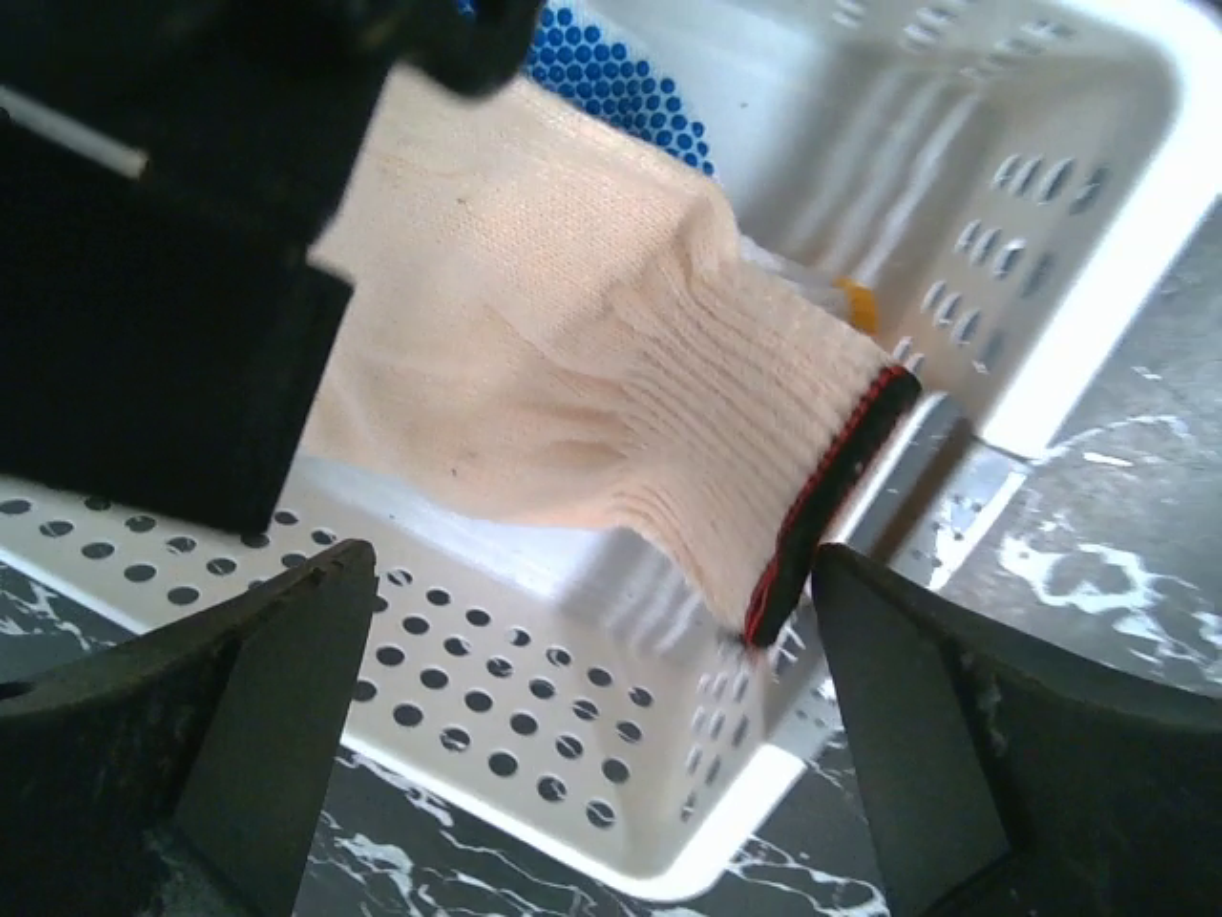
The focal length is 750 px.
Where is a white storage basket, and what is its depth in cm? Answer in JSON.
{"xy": [999, 161], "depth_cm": 17.1}
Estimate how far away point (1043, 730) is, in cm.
7.3
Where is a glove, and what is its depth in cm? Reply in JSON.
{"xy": [566, 352], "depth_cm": 16.3}
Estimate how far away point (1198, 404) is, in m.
0.189
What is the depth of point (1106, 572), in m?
0.211
